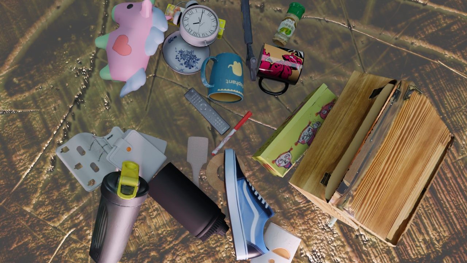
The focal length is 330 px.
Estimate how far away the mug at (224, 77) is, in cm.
78.8
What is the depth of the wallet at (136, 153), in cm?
76.4
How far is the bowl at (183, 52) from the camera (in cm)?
80.8
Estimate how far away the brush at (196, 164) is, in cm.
80.7
